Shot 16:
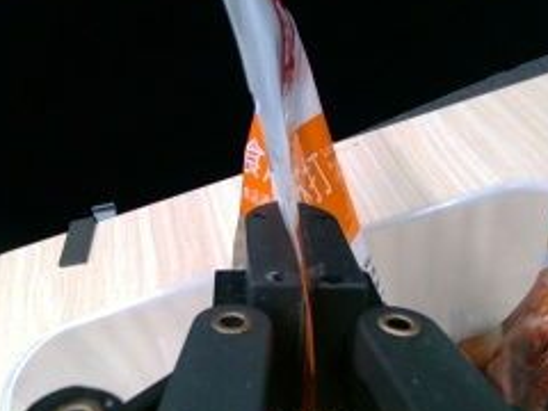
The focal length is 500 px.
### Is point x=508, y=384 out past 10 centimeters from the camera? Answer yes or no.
yes

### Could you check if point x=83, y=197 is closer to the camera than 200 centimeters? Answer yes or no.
yes

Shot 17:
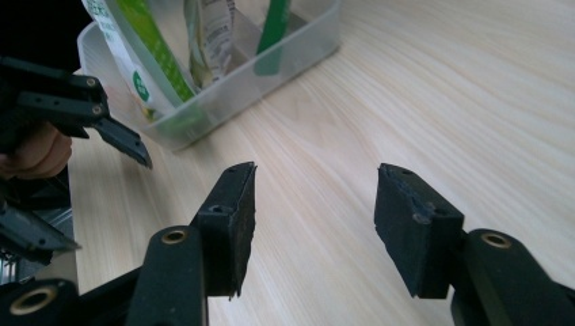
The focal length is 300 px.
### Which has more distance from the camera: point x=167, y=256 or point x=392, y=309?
point x=392, y=309

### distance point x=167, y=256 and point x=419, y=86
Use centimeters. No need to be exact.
26 centimeters

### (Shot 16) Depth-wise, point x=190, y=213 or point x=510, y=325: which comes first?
point x=510, y=325

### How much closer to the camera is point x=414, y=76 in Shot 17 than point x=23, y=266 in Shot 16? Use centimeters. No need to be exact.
10 centimeters

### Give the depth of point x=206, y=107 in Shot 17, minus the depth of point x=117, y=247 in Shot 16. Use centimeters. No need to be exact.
-9 centimeters

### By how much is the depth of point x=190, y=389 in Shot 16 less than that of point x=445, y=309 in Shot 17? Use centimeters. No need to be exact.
11 centimeters

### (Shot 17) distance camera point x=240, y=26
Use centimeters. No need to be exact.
37 centimeters

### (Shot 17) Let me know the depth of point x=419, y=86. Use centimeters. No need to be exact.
26 centimeters

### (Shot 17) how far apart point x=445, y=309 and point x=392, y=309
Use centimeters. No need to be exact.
3 centimeters

